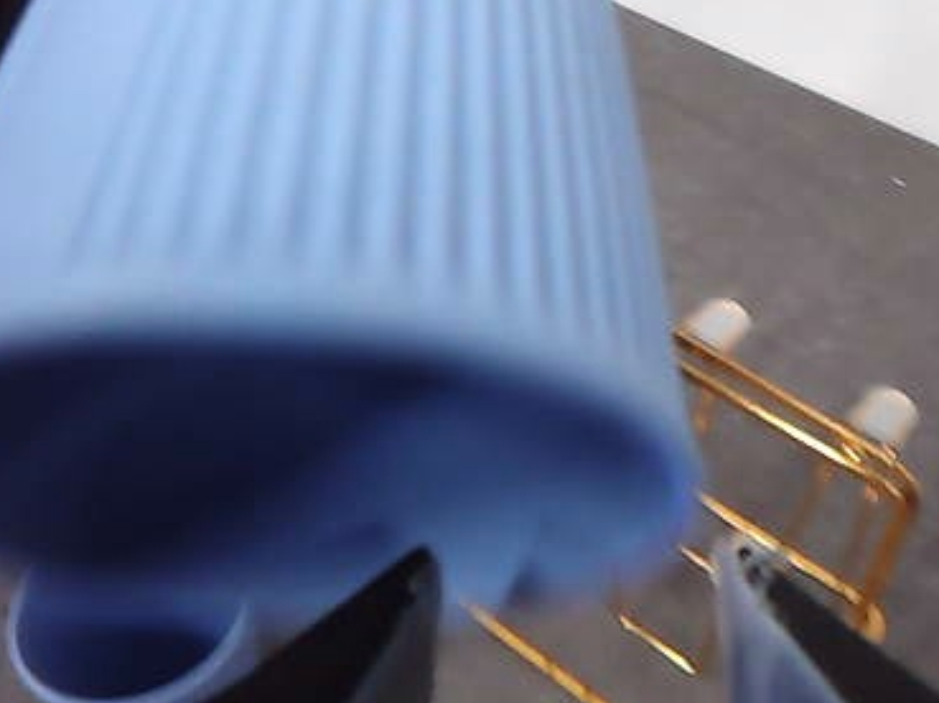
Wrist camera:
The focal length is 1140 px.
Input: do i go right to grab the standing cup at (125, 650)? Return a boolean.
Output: false
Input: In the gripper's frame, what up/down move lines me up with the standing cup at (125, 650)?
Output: The TCP, moving up or down in the tool frame to center on the standing cup at (125, 650), needs to go 8.2 inches down.
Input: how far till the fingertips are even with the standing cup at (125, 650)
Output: In the pointing direction, the distance still to close between the jaws and the standing cup at (125, 650) is 11.0 inches.
